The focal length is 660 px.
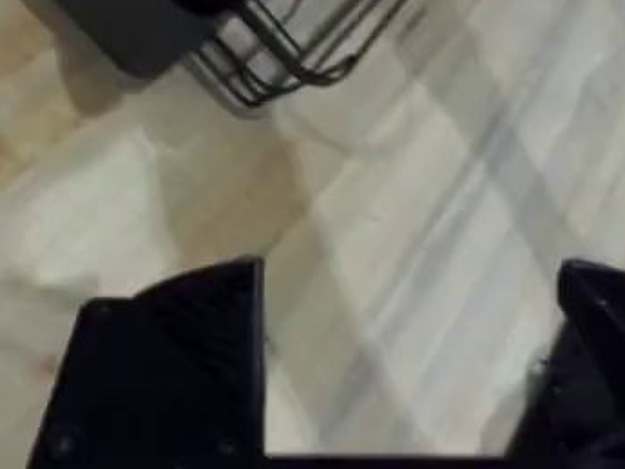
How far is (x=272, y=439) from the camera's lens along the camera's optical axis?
40.7 cm

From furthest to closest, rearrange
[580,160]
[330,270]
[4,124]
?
[580,160] > [330,270] > [4,124]

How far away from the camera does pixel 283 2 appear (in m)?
0.487

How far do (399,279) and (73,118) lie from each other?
0.843 ft

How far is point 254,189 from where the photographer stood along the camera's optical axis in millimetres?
438

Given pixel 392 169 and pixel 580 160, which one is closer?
pixel 392 169

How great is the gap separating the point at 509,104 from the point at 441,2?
0.112 m

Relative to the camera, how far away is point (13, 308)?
0.335 meters

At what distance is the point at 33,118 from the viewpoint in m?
0.362

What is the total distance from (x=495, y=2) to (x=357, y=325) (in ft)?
1.204

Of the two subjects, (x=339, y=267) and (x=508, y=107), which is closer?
(x=339, y=267)

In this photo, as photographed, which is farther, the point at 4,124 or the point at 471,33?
the point at 471,33

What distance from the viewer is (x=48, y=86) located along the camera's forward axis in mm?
371

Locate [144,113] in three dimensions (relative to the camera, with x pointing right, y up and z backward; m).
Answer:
(-0.105, 0.075, -0.402)

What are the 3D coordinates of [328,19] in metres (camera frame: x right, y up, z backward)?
(0.012, 0.167, -0.509)

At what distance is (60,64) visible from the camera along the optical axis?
0.378 metres

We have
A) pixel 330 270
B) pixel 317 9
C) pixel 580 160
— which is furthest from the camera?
pixel 580 160

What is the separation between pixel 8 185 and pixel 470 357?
0.356 metres

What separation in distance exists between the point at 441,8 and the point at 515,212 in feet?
0.633

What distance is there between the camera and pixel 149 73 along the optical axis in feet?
1.176

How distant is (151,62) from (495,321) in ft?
1.140

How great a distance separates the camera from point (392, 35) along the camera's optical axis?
54.9 centimetres

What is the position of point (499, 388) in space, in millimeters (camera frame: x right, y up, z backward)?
(146, -121, -532)
